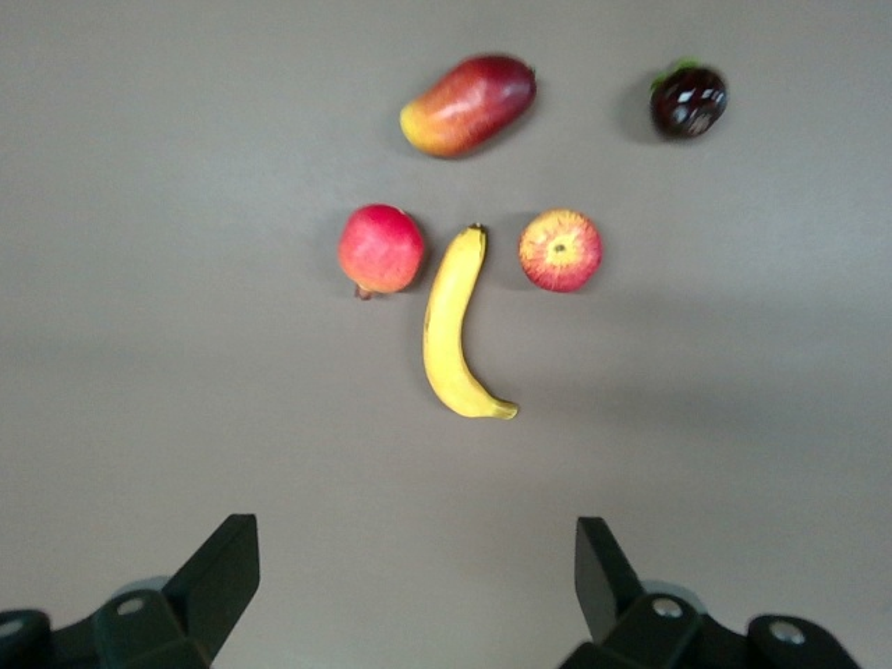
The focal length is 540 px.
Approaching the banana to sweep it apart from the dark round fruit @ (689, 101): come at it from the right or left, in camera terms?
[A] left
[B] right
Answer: B
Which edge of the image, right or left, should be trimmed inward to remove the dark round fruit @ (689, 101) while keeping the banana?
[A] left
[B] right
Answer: B
